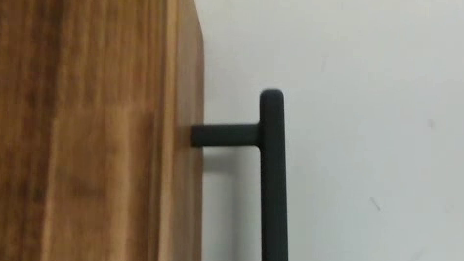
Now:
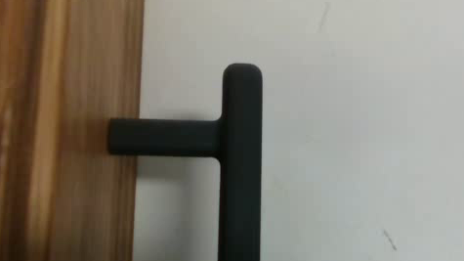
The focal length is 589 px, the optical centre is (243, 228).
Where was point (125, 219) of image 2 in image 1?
[199, 200]
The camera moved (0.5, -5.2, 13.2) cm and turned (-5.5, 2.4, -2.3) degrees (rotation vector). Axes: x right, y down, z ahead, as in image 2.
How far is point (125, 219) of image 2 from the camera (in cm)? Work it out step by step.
Match in image 1: (199, 200)
Lens distortion: small
With the camera's turn undone = (199, 200) rotated by (5.5, -2.4, 2.3) degrees = (176, 140)
Disparity in y = 140 − 219 = -79 px
Pixels from centre = 140 − 228 = -88 px
Depth = (focal length × move down − pixels from centre × move ahead) / disparity = (589 × (-5.2) − (-88) × 13.2) / (-79) = (-3062.8 − (-1161.6)) / (-79) = -1901.2 / (-79) = 24.1 cm
